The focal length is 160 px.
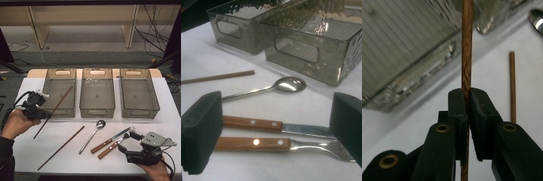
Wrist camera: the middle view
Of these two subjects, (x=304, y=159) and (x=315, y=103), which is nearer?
(x=304, y=159)

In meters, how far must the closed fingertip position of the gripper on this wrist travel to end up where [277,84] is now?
0.161

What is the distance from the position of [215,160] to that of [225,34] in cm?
28.9

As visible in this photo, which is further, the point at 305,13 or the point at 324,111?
the point at 305,13

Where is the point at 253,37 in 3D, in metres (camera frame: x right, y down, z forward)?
(-0.037, -0.106, 0.326)

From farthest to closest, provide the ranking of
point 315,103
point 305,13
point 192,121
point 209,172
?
point 305,13 → point 315,103 → point 209,172 → point 192,121

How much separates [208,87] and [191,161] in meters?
0.235

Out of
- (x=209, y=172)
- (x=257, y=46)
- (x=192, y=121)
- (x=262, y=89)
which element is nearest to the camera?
(x=192, y=121)

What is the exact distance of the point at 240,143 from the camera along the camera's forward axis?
0.184 metres

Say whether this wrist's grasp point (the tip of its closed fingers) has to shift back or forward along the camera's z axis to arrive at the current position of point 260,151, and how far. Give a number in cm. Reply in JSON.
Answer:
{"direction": "forward", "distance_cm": 7.6}

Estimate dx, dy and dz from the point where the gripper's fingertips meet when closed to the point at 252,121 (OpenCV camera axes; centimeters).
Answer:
(-2.7, 3.3, 9.5)

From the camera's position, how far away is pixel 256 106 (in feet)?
0.792

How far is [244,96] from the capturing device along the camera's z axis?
0.851 ft

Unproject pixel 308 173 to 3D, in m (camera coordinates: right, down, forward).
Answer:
(0.037, 0.084, 0.167)

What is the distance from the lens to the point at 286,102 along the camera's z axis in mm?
244

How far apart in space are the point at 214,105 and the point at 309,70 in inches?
8.30

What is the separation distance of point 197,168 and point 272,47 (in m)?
0.259

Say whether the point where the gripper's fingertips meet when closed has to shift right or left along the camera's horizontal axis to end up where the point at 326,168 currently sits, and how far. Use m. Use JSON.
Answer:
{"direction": "right", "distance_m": 0.054}

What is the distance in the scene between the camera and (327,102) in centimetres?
23.7

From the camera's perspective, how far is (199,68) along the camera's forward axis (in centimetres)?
33.4

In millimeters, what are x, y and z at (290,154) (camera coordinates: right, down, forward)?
(21, 71, 184)

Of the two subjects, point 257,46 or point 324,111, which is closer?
point 324,111

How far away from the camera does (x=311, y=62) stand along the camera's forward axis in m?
0.258

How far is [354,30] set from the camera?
395mm

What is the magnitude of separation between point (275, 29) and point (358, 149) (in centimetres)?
23.0

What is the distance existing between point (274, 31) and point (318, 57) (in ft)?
0.280

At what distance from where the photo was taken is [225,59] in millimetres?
351
